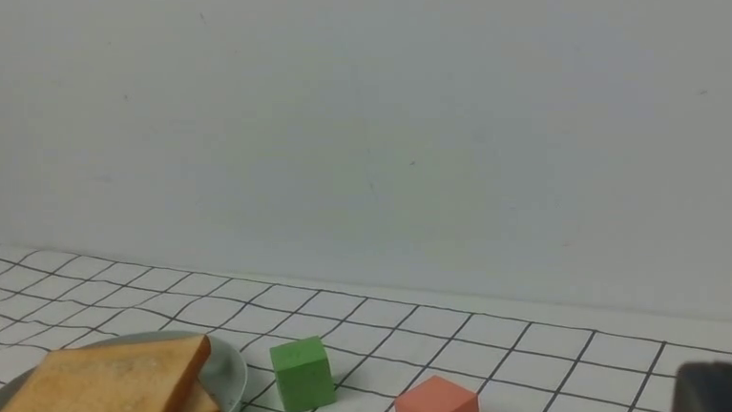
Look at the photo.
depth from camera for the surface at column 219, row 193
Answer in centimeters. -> 78.9
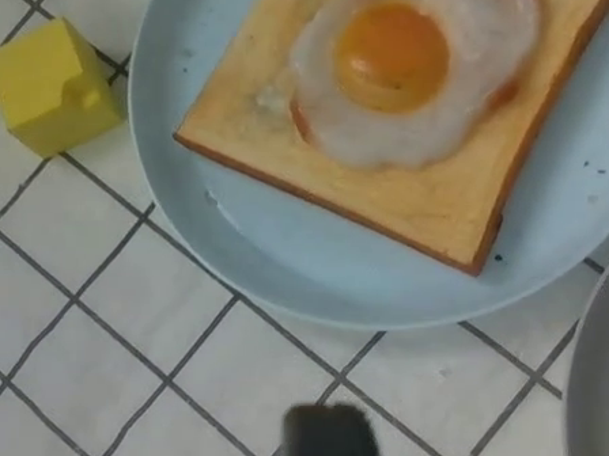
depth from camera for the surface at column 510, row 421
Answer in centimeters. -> 41.3
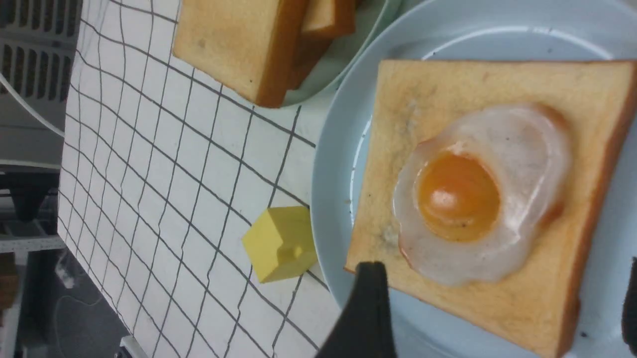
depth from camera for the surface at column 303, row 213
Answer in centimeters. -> 29.7
